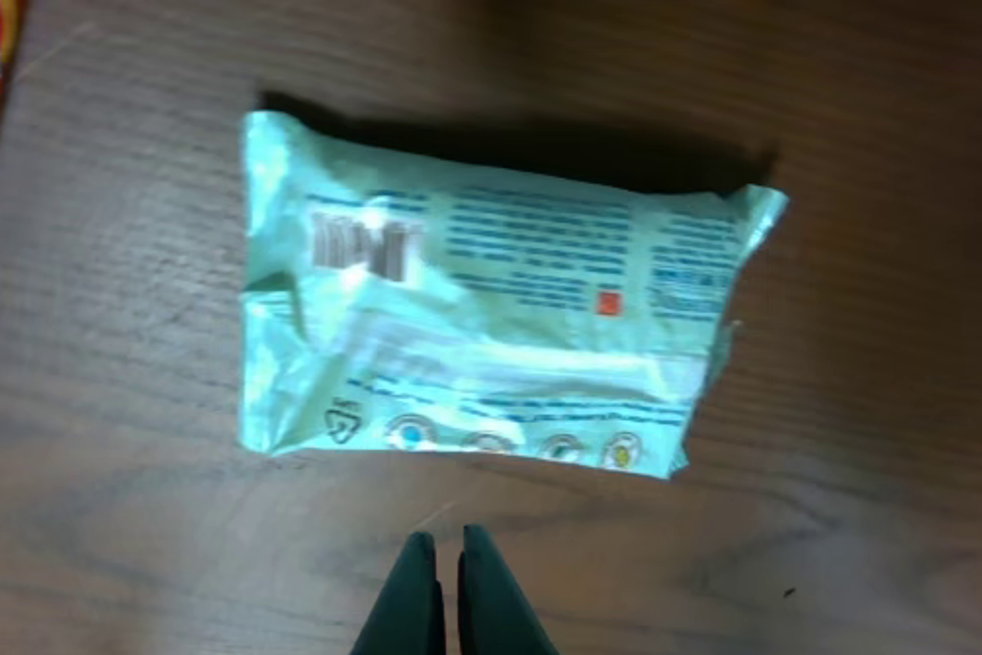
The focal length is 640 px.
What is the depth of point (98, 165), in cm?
14.7
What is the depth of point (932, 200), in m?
0.173
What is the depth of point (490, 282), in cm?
14.0
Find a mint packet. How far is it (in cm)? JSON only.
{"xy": [482, 302], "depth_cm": 14.1}
